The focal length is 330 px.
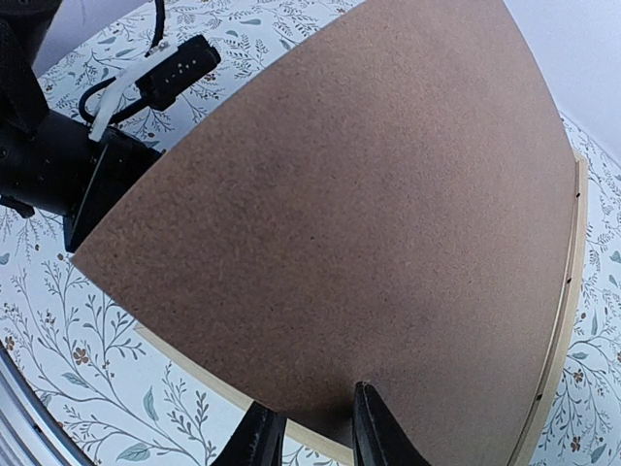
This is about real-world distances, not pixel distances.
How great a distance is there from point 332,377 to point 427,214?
70 mm

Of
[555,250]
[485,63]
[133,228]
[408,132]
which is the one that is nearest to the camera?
[133,228]

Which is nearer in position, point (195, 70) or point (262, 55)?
point (195, 70)

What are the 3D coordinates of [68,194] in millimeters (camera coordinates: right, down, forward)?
(-133, -20, 146)

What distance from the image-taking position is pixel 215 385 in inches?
8.95

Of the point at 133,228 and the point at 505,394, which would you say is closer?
the point at 133,228

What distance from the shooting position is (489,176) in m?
0.158

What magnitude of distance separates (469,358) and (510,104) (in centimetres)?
17.2

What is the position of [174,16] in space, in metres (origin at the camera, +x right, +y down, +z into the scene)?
(-0.213, -0.330, 0.405)

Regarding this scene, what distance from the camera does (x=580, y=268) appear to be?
0.287m

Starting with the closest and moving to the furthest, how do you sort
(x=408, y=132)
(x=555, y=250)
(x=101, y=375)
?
(x=408, y=132) < (x=101, y=375) < (x=555, y=250)

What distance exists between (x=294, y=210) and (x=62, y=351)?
10.76 inches

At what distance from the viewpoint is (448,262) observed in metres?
0.129

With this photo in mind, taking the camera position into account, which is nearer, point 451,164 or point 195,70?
point 451,164

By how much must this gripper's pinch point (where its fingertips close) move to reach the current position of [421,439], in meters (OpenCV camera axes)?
(0.044, 0.034, 0.021)

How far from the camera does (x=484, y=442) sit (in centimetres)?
15.7

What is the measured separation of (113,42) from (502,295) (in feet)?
1.831

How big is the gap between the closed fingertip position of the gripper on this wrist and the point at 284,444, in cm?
16.4

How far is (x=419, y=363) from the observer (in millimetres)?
115

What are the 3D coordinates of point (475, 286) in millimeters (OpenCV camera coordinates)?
(78, 26, 143)

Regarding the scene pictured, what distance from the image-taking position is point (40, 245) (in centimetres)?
25.2

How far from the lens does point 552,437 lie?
223 millimetres

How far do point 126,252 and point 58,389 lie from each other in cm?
26.4

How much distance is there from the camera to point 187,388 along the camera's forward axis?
8.82 inches

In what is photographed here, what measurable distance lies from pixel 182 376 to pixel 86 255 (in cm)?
20.8

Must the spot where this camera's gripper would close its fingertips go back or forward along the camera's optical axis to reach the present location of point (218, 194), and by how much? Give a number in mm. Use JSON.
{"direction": "back", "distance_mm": 17}

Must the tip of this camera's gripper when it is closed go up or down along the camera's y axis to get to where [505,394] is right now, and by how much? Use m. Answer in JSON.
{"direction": "down", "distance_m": 0.055}
